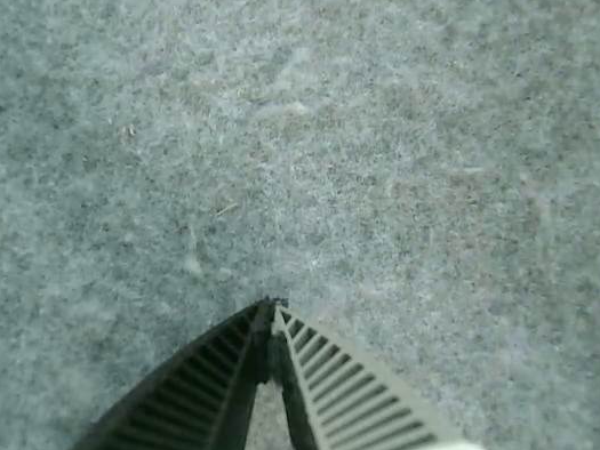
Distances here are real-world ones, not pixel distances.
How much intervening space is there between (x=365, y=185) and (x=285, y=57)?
0.042 m

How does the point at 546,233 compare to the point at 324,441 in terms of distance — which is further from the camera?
the point at 546,233

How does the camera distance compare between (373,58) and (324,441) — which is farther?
(373,58)

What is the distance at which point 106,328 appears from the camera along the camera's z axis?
0.442 ft

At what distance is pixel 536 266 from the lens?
0.136 m

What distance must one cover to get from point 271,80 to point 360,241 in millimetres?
51

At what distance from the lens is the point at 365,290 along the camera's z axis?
5.33 inches

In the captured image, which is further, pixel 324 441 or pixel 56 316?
pixel 56 316

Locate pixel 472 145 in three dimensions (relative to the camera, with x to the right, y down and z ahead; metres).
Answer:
(0.047, -0.021, 0.140)

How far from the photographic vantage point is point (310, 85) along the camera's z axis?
0.143 m

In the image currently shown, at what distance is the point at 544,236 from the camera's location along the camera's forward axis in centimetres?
13.7

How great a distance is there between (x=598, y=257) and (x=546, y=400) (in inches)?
1.56

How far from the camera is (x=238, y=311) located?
13.5 cm

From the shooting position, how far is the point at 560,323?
0.134 metres

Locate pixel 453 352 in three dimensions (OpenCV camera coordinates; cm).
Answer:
(4.0, 3.3, 13.3)

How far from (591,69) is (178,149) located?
0.115 metres

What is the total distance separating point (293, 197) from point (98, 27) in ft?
0.238

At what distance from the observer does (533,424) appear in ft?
0.429

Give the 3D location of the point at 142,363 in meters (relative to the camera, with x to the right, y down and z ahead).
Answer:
(-0.041, 0.036, 0.133)

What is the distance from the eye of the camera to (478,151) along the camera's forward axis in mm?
140

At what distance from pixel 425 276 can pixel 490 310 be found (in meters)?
0.019
